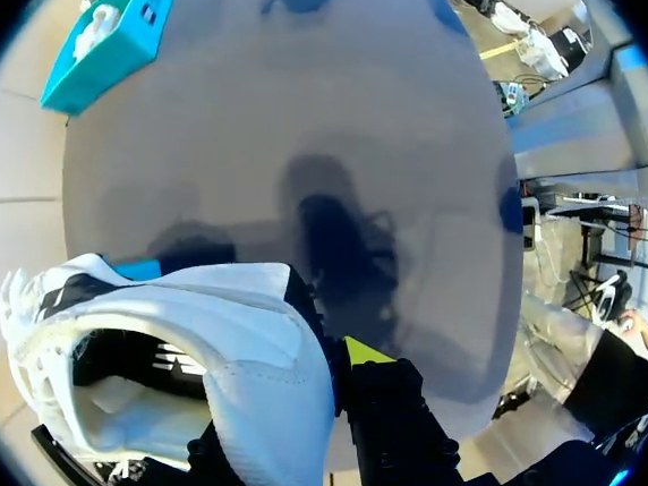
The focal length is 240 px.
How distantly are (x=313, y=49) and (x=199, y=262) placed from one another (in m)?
0.38

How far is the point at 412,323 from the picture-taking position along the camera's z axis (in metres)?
0.35

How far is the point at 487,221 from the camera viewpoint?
0.33 m

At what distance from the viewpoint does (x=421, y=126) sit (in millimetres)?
313

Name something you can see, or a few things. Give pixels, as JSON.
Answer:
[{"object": "white shoe", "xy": [224, 355]}]

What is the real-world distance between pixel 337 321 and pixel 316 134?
0.889 ft

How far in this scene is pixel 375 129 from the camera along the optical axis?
0.31 metres

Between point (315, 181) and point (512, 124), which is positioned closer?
point (315, 181)

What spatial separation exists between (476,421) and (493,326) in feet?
1.02

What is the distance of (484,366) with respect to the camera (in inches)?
14.36

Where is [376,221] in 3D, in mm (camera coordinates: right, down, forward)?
(73, -30, 327)

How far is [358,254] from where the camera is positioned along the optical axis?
331 millimetres

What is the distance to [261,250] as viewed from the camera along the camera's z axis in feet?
1.07

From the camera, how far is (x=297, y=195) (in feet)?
1.05

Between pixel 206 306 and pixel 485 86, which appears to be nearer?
pixel 206 306

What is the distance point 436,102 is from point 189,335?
420mm

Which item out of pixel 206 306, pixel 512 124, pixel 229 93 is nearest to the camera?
pixel 206 306

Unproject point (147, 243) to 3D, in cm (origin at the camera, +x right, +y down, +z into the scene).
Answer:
(-29.2, -0.1, 32.0)
